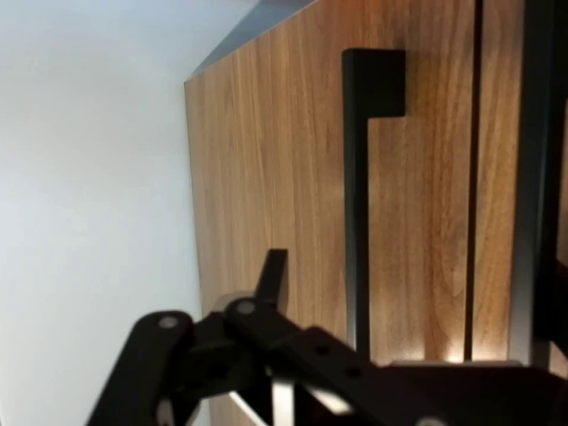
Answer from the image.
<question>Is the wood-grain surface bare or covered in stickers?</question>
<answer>It is bare of stickers.</answer>
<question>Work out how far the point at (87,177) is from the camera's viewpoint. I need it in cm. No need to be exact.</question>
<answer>~70 cm.</answer>
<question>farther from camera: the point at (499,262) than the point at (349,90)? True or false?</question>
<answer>False.</answer>
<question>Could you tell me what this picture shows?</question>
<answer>A black robot gripper is in front of a wood-grain surface with dark bar handles, next to a plain pale area.</answer>
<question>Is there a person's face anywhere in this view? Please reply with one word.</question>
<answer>No</answer>
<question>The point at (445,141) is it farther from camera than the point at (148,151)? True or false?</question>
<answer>False.</answer>
